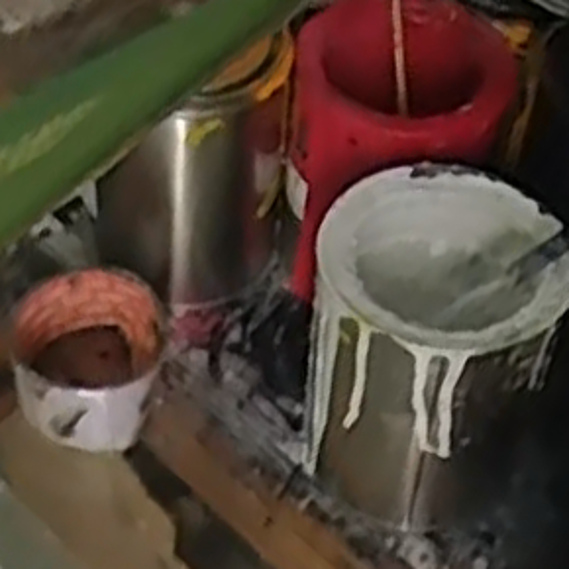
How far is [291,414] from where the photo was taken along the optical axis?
2.173 ft

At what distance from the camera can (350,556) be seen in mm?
611

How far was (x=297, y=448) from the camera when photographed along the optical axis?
648 millimetres

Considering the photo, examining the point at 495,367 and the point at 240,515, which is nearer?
the point at 495,367

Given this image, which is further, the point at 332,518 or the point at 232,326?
the point at 232,326

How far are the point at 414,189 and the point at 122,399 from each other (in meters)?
0.17

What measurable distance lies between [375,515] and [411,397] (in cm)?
9.8

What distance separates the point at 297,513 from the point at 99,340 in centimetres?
14.7

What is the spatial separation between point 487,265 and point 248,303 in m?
0.15

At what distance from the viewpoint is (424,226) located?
0.60 m

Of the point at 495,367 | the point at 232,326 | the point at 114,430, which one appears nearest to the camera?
the point at 495,367

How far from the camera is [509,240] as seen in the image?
589 millimetres

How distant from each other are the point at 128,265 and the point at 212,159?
0.273 feet

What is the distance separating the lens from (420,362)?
1.727ft

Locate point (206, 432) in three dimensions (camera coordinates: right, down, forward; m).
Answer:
(-0.039, 0.076, 0.648)

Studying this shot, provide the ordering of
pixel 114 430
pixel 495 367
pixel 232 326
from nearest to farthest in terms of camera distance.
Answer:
1. pixel 495 367
2. pixel 114 430
3. pixel 232 326

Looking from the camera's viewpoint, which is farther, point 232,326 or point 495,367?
point 232,326

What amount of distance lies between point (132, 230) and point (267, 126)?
0.09 meters

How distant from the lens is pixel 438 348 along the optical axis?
1.708 ft

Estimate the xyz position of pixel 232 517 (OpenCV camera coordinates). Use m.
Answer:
(-0.026, 0.116, 0.632)

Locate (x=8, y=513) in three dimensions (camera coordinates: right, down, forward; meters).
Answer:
(-0.133, 0.110, 0.611)

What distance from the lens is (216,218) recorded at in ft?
2.21

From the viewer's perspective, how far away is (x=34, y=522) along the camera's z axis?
0.61 metres
